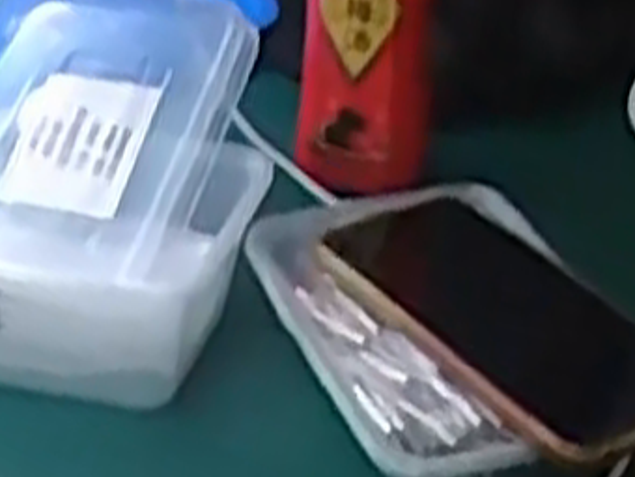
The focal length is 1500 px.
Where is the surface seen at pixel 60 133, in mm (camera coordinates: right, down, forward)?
(-107, -44, 627)

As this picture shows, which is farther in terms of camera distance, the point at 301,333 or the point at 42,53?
the point at 42,53

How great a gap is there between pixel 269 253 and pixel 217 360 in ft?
0.19

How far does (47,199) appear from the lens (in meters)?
0.61

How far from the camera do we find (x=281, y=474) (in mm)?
562

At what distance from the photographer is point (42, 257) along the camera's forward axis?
23.23 inches

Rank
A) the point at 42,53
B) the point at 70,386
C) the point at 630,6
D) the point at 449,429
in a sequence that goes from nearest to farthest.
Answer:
the point at 449,429
the point at 70,386
the point at 42,53
the point at 630,6

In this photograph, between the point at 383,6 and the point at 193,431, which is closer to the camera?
the point at 193,431

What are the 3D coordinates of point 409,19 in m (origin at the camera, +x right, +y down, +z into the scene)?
(0.043, -0.102, 0.695)

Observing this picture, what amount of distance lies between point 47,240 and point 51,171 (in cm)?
3.3

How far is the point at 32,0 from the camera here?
0.69 meters

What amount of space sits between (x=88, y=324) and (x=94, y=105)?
114mm

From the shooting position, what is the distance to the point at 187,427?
58.5 cm

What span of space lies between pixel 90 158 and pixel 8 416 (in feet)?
0.36

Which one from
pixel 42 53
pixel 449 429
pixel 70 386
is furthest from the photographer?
pixel 42 53

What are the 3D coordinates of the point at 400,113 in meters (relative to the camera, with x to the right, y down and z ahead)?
(0.040, -0.061, 0.725)

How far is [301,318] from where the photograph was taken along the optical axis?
0.59m

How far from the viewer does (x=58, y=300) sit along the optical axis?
1.818 ft

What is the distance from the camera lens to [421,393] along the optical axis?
1.787ft

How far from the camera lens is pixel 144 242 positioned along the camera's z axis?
624 mm

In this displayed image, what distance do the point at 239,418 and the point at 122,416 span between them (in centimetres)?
4.7

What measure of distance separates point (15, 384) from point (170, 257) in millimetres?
80

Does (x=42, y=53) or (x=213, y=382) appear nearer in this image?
(x=213, y=382)
